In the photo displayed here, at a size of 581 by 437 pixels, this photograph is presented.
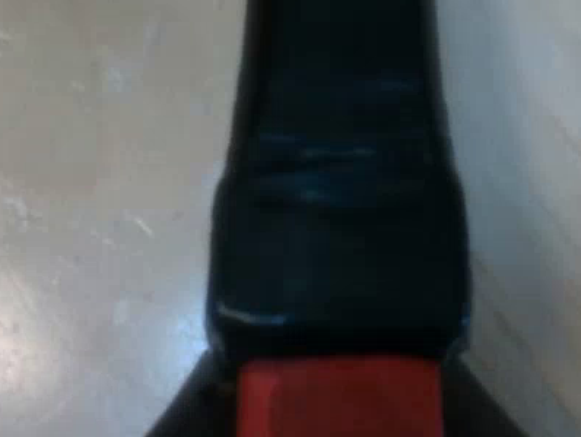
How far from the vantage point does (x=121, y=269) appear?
13.8cm

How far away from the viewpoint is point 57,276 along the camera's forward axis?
0.453 feet

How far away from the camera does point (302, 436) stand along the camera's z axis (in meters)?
0.083

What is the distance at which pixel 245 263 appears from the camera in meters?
0.089

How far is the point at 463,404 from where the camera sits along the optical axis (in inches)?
3.53

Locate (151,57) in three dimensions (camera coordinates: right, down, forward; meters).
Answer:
(-0.022, -0.026, 0.143)

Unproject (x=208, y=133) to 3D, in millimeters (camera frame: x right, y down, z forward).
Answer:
(-13, -13, 141)

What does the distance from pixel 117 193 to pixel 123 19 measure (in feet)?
0.093

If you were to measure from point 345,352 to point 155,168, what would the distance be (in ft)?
0.207

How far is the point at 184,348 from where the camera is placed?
0.446ft

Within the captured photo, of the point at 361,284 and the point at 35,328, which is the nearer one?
the point at 361,284

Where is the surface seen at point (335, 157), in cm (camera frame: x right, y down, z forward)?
(0.5, -0.7, 9.5)

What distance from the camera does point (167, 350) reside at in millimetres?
136

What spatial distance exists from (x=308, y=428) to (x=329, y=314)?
0.43 inches

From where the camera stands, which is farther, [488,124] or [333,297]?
[488,124]

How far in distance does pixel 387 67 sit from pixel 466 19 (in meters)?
0.048

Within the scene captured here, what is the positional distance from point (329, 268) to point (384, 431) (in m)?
0.017

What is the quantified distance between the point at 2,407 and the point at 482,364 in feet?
0.237

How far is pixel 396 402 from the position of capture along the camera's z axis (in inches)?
3.34

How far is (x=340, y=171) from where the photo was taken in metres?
0.094

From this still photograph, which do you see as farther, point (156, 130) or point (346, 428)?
point (156, 130)
